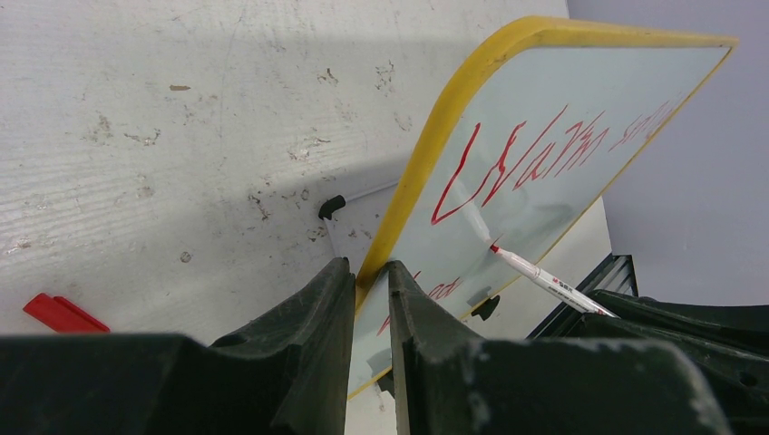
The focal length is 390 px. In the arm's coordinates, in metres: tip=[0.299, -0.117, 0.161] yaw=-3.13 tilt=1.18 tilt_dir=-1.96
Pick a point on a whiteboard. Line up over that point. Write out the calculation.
Whiteboard: pixel (551, 109)
Spot straight below the gripper: (368, 267)
Offset right in the picture ≈ 0.044 m
Offset up in the picture ≈ 0.059 m
Picture right, in the arm's axes = (cos(yaw), sin(yaw)) = (cos(-3.13), sin(-3.13)) = (-1.000, -0.012)
Picture up, in the arm's axes = (-sin(yaw), cos(yaw)) = (0.012, -1.000)
Move = offset right × picture right + offset up × picture up = 0.044 × (-1.000, -0.012) + 0.059 × (0.012, -1.000) = (-0.043, -0.060) m
New position = tip + move = (0.299, -0.117) + (-0.043, -0.060) = (0.256, -0.177) m
Length of the move = √((-0.043)² + (-0.060)²) = 0.074 m
Lined up already (within 0.02 m)? 0.074 ≥ 0.02, so no
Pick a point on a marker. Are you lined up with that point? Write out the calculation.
Marker: pixel (559, 289)
Spot straight below the gripper: (368, 267)
Offset right in the picture ≈ 0.151 m
Offset up in the picture ≈ -0.012 m
Picture right, in the arm's axes = (cos(yaw), sin(yaw)) = (cos(-3.13), sin(-3.13)) = (-1.000, -0.012)
Picture up, in the arm's axes = (-sin(yaw), cos(yaw)) = (0.012, -1.000)
Move = offset right × picture right + offset up × picture up = 0.151 × (-1.000, -0.012) + (-0.012) × (0.012, -1.000) = (-0.151, 0.010) m
New position = tip + move = (0.299, -0.117) + (-0.151, 0.010) = (0.148, -0.107) m
Length of the move = √((-0.151)² + 0.010²) = 0.151 m
Lined up (within 0.02 m)? 0.151 ≥ 0.02, so no
